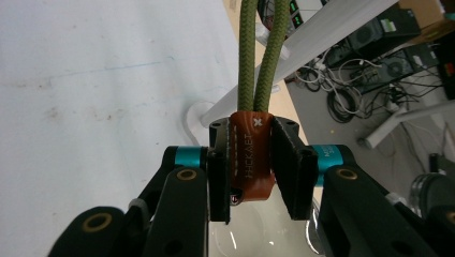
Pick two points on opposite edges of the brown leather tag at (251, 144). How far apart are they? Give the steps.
Real size ≈ 3.4 cm
Edge pixels: (250, 111), (253, 199)
Size in the image = √((253 − 250)² + (199 − 111)²) = 88 px
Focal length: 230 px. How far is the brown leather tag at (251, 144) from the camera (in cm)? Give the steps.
Distance from the camera = focal length × real size ÷ size in the image = 230 × 3.4 ÷ 88 = 8.9 cm
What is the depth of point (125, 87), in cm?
28.8
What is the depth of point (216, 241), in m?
0.272
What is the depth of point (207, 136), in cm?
30.1
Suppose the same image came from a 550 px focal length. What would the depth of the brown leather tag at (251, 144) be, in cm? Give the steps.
Distance from the camera = focal length × real size ÷ size in the image = 550 × 3.4 ÷ 88 = 21.2 cm
